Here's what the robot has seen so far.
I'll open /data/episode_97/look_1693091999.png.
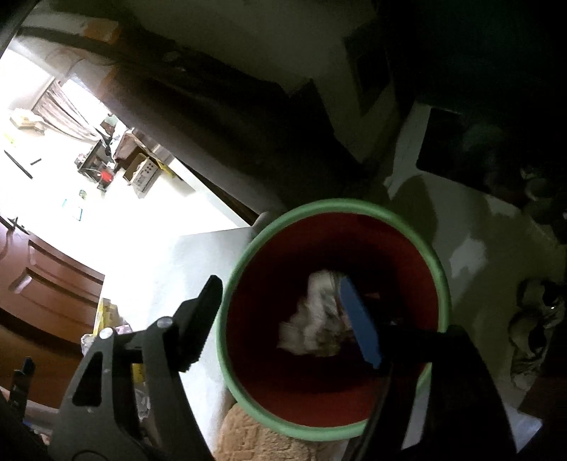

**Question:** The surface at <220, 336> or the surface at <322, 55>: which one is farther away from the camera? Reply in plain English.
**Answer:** The surface at <322, 55> lies farther out.

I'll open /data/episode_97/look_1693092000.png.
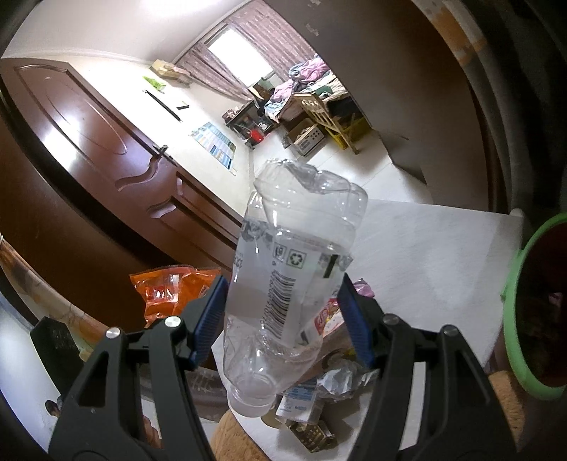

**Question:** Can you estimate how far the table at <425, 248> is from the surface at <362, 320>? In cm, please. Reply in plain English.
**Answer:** Just about 30.5 centimetres.

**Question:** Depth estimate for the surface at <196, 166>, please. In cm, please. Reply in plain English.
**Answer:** Somewhere near 162.8 centimetres.

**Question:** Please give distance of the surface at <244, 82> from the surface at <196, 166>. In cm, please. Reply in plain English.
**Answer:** Around 320.1 centimetres, point to point.

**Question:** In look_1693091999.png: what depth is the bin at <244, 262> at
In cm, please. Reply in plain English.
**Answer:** Roughly 25.5 centimetres from the viewpoint.

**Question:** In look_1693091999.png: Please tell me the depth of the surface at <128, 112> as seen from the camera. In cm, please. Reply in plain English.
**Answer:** The depth is 16.4 centimetres.

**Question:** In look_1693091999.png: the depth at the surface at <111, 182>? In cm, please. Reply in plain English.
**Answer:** 300.8 centimetres from the camera.

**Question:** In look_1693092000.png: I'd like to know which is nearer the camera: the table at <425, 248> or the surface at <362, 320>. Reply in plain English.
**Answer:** The surface at <362, 320>, I think.

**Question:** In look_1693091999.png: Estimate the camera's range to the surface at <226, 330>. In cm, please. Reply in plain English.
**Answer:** Looks like 22.2 centimetres.

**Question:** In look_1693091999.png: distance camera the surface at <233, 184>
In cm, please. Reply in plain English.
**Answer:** Around 28.5 centimetres.

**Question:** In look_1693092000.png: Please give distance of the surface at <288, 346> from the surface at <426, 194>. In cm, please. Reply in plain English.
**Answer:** The distance is about 105.2 centimetres.

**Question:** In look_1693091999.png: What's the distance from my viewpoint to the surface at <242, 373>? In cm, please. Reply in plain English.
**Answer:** Around 19.8 centimetres.

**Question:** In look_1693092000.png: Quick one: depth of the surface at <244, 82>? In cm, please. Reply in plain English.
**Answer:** The camera is 373.5 centimetres from the surface at <244, 82>.

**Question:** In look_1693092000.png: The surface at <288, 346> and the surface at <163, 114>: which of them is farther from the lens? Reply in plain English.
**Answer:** The surface at <163, 114>, I'd say.

